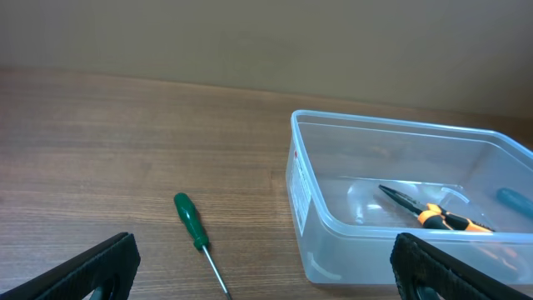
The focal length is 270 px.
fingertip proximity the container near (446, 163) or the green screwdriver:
The green screwdriver
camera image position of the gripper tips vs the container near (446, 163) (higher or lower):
Lower
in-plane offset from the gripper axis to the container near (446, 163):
10.5 inches right, then 4.8 inches down
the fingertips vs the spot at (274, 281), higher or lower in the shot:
Higher
